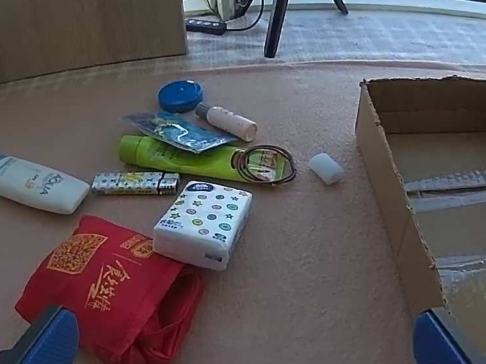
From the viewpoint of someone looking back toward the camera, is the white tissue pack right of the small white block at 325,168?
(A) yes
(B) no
A

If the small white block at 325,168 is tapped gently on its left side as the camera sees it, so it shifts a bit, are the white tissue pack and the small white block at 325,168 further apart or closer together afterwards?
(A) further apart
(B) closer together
A

